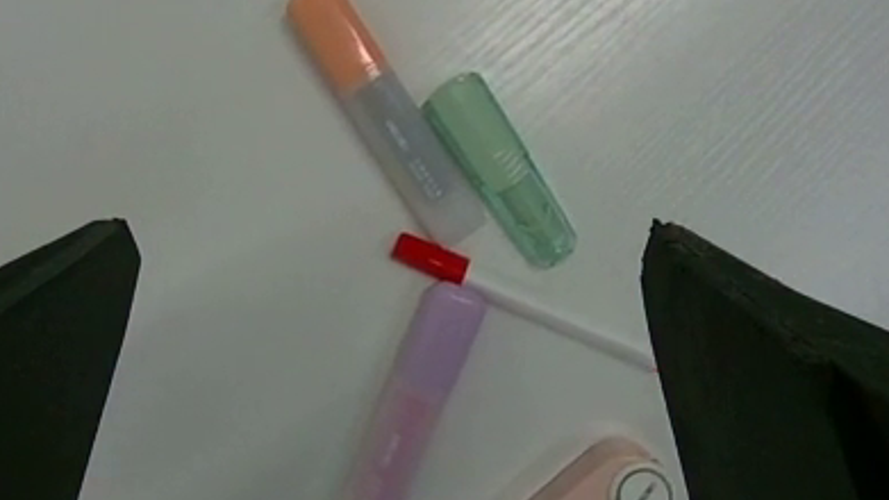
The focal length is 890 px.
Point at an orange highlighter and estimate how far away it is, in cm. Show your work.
Location: (408, 153)
Edge pixels: (358, 129), (408, 97)
Apparent span = √((408 - 358)² + (129 - 97)²) = 59 px
Actual span ≈ 2.4 cm
Distance = focal length · actual span / apparent span = 890 · 2.4 / 59 = 36.2 cm
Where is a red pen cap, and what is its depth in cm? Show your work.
Location: (439, 262)
Edge pixels: (396, 243), (465, 274)
Apparent span = √((465 - 396)² + (274 - 243)²) = 76 px
Actual span ≈ 3.0 cm
Distance = focal length · actual span / apparent span = 890 · 3.0 / 76 = 35.1 cm
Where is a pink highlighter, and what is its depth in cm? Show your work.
Location: (435, 348)
Edge pixels: (375, 409), (431, 434)
Apparent span = √((431 - 375)² + (434 - 409)²) = 61 px
Actual span ≈ 2.5 cm
Distance = focal length · actual span / apparent span = 890 · 2.5 / 61 = 36.5 cm
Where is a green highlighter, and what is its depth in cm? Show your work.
Location: (469, 121)
Edge pixels: (446, 85), (560, 257)
Apparent span = √((560 - 446)² + (257 - 85)²) = 206 px
Actual span ≈ 8.3 cm
Distance = focal length · actual span / apparent span = 890 · 8.3 / 206 = 35.9 cm
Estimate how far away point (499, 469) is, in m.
0.361
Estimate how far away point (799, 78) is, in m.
0.365
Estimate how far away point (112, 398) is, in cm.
36.3
